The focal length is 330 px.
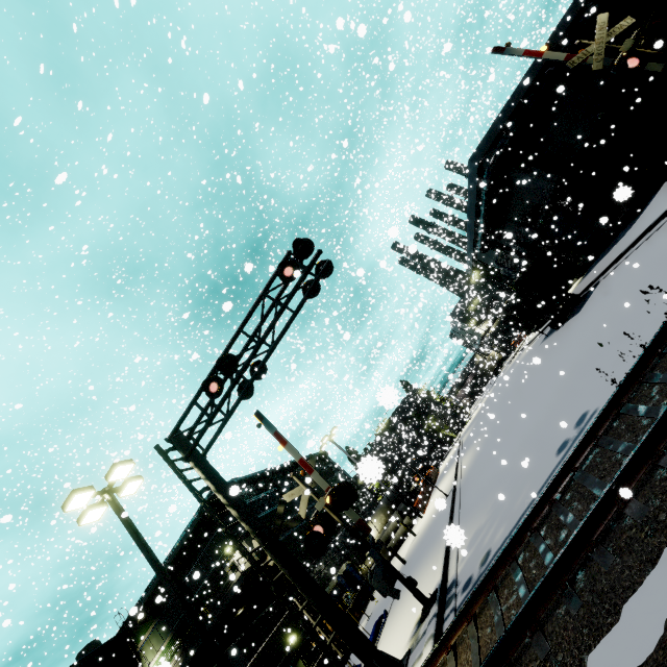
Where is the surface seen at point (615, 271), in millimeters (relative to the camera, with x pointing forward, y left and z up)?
(16984, -14357, 3158)

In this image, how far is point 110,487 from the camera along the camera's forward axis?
11.3 meters

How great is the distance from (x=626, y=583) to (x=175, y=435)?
10.9 metres

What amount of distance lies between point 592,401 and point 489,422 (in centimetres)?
2151

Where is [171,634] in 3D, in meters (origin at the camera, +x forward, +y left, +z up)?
(27.91, 13.56, -25.16)

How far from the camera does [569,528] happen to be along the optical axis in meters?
5.17

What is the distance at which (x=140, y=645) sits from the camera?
1131 inches

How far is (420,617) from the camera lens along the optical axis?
8.75 meters

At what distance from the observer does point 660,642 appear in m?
2.85

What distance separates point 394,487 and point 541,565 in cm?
3513

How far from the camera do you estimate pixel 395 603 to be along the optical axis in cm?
1378

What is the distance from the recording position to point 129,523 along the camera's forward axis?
1070 centimetres

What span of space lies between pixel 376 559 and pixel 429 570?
12.9 feet

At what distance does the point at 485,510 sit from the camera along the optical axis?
11.2m

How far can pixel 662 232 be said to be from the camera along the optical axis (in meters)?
12.7

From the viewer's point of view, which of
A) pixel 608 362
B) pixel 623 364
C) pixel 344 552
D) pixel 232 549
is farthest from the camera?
pixel 344 552

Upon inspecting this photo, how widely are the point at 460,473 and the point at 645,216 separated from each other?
1849 centimetres

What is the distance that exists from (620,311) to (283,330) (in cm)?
1118

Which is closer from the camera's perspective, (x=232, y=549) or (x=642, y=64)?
(x=642, y=64)

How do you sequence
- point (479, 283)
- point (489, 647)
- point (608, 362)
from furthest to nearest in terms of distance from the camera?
point (479, 283)
point (608, 362)
point (489, 647)

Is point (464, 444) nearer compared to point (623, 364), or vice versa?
point (623, 364)

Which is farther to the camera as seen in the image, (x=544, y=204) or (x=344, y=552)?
(x=344, y=552)

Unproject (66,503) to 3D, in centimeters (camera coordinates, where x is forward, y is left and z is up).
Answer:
(1025, 822, -524)
